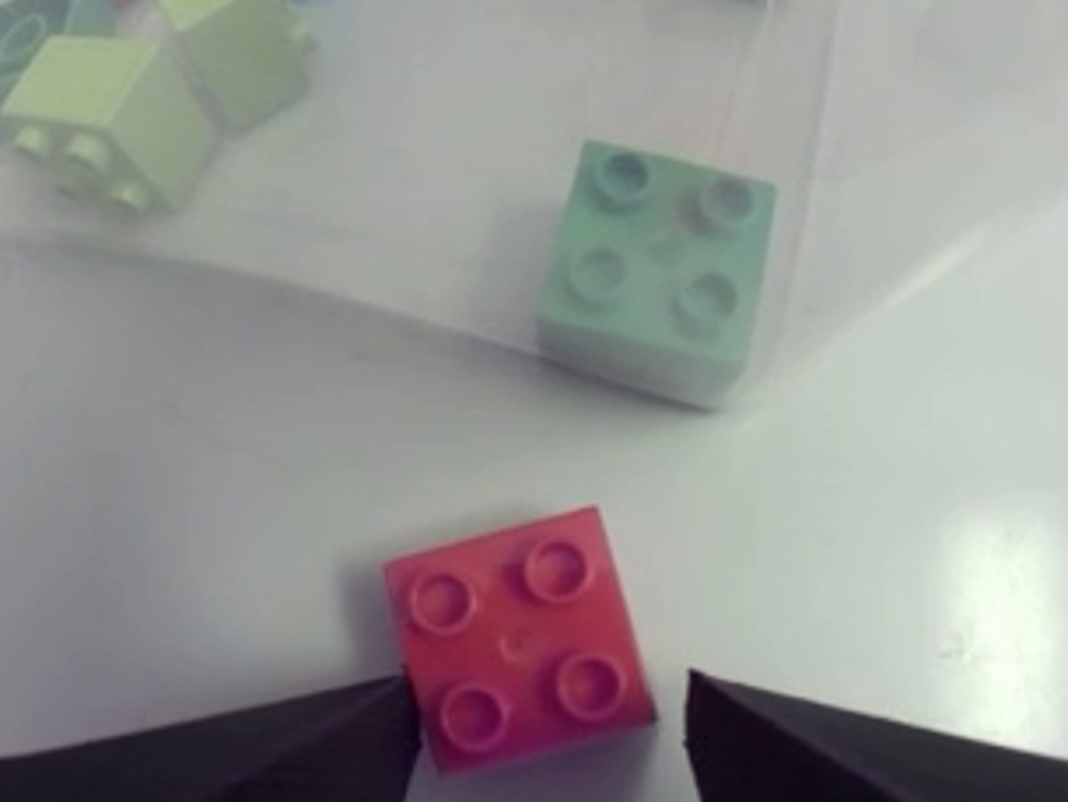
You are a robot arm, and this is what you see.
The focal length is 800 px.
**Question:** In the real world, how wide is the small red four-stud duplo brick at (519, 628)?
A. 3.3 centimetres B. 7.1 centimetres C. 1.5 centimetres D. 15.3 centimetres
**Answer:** A

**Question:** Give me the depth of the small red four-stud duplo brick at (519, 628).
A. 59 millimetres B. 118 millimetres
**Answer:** B

